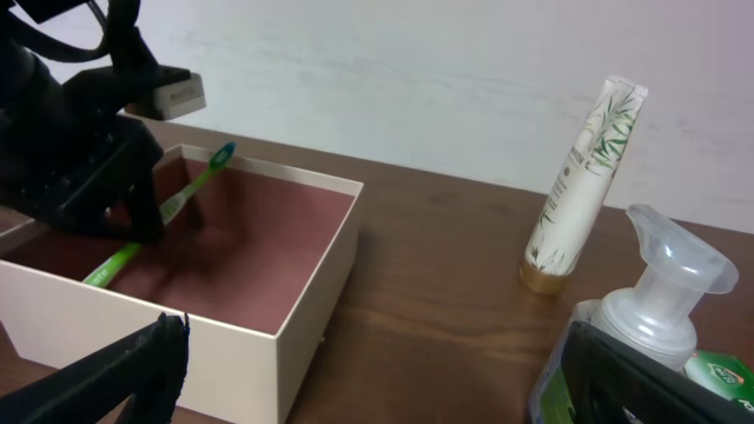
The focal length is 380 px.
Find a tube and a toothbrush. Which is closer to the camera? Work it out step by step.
Tube: pixel (567, 218), depth ~ 33.5 cm
Toothbrush: pixel (132, 247), depth ~ 27.6 cm
Depths: 27.6 < 33.5
Closer to the camera: toothbrush
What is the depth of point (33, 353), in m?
0.254
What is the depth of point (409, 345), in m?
0.309
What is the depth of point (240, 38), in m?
0.563
